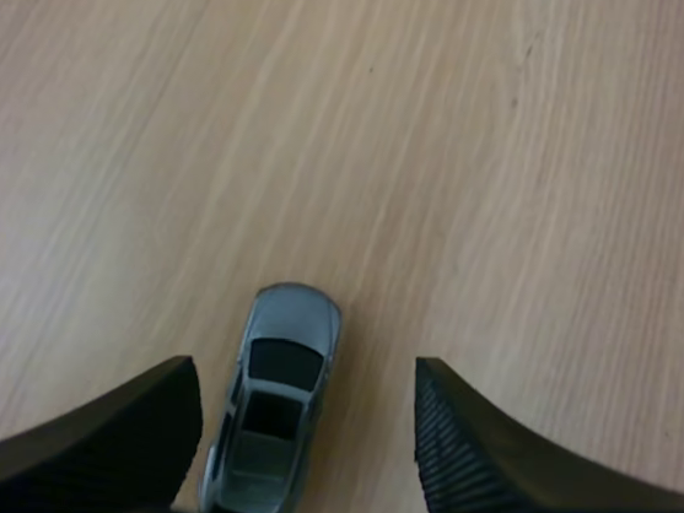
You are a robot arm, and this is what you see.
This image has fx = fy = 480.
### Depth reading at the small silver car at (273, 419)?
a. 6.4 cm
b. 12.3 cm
b.

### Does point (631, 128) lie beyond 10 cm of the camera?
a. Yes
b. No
a.

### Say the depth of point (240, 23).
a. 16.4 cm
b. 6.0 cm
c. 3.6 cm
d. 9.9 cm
a.

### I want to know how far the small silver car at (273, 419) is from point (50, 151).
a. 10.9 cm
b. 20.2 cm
a.

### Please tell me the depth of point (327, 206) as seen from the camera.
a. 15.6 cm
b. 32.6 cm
a.

